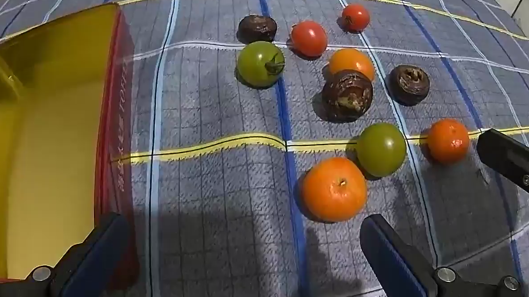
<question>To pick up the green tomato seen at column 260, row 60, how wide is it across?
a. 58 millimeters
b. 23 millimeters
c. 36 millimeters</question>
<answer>c</answer>
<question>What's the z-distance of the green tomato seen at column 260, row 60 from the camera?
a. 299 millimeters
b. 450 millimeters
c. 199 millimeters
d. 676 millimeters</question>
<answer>c</answer>
